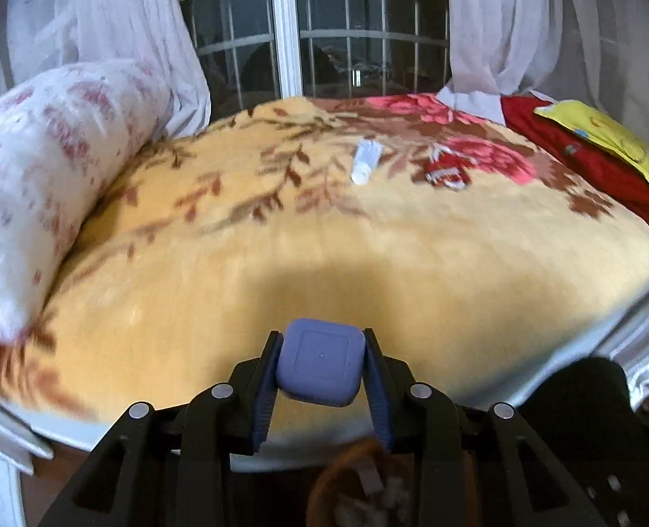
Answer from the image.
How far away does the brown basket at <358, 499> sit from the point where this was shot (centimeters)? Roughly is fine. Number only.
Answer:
39
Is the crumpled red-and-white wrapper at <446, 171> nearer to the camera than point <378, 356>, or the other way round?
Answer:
point <378, 356>
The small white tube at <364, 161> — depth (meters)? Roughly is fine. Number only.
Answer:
0.35
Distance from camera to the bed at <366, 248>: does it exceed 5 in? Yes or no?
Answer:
yes
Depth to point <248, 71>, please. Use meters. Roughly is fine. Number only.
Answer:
0.65
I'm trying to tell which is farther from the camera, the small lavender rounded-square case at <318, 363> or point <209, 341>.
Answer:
point <209, 341>
